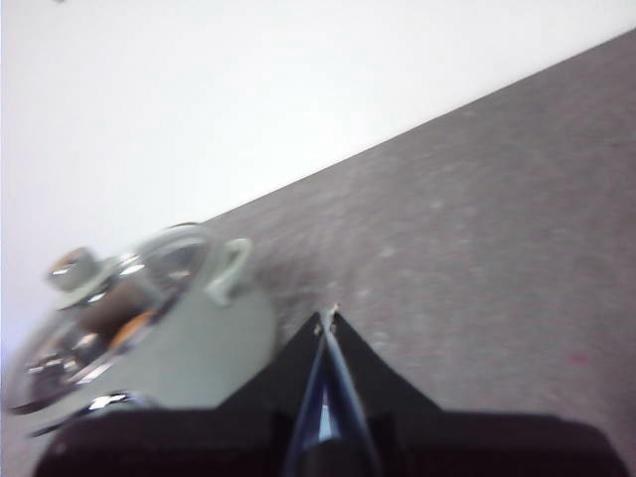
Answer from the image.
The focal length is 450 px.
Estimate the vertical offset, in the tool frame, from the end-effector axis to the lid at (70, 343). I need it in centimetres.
Down: 20 cm.

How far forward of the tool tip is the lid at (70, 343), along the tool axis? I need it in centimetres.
29 cm.

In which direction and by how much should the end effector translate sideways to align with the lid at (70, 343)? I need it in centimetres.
Left: 27 cm.

